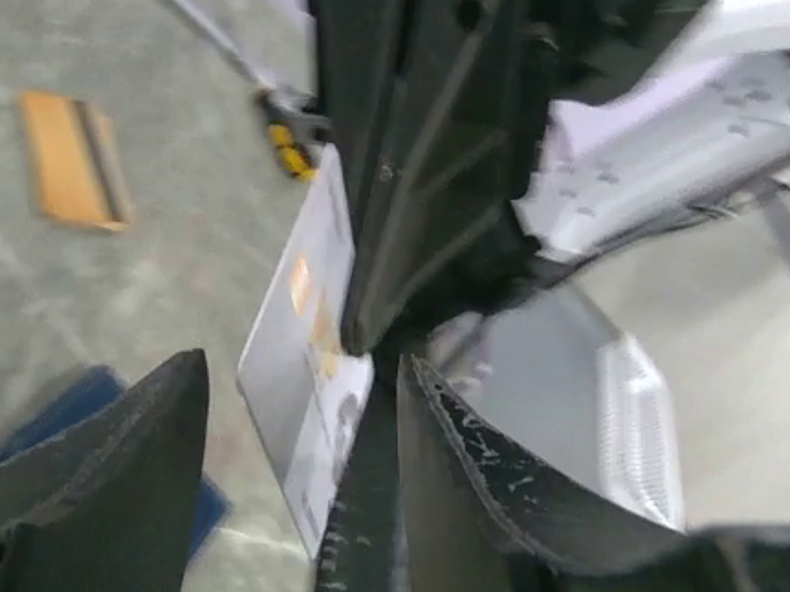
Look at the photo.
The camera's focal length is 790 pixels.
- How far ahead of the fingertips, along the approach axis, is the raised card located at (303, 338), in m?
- 0.007 metres
